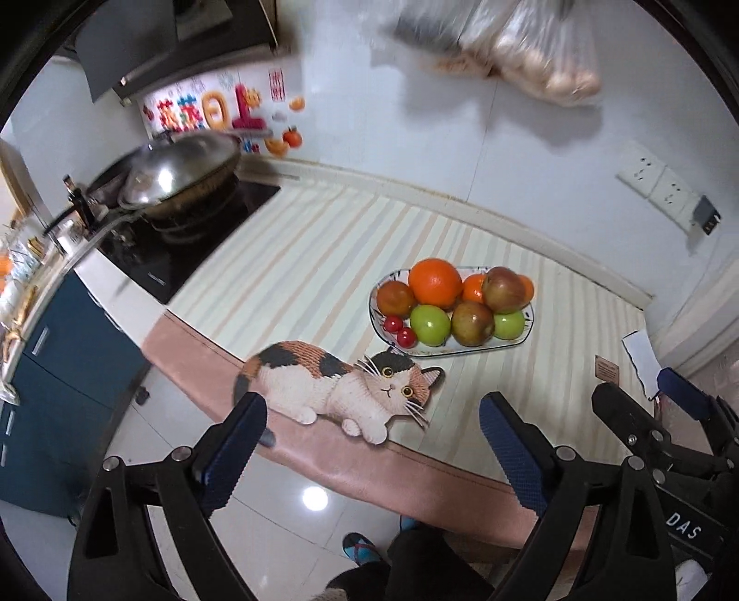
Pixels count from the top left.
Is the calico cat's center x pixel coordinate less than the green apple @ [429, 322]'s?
Yes

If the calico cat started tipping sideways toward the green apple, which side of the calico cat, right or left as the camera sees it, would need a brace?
Right

